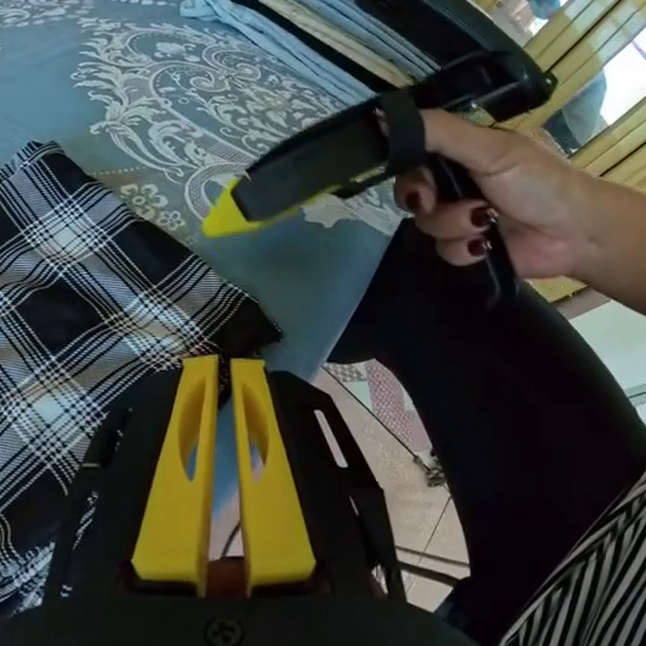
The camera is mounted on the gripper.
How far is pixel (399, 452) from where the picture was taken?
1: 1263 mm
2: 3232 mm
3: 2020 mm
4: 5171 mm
1

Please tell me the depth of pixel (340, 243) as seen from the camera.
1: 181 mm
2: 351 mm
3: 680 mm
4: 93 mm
2

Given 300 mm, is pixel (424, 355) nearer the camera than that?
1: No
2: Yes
1

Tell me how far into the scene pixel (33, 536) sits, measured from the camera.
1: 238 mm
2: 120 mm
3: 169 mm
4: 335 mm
2

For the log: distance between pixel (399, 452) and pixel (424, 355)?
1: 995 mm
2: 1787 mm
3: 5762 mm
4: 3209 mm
1

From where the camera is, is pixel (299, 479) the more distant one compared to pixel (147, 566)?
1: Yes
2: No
1

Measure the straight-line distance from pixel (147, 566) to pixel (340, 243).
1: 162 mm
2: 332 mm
2

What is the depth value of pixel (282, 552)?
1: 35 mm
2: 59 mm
2

